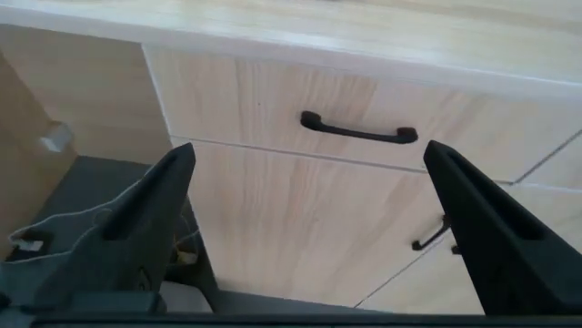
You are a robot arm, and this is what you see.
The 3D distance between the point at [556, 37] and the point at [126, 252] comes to 46.2 cm.
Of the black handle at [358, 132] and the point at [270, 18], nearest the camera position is the point at [270, 18].
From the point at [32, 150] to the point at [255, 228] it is 93.2 cm.
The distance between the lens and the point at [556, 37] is 33.3 cm.
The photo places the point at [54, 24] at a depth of 26.1 cm.
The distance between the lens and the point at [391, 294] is 91.8 cm.
